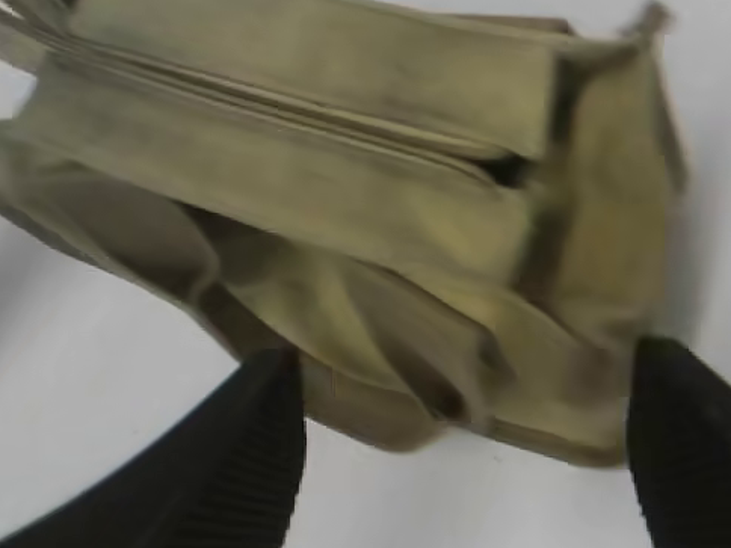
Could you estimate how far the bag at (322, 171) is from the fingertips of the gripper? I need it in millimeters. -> ~142 mm.
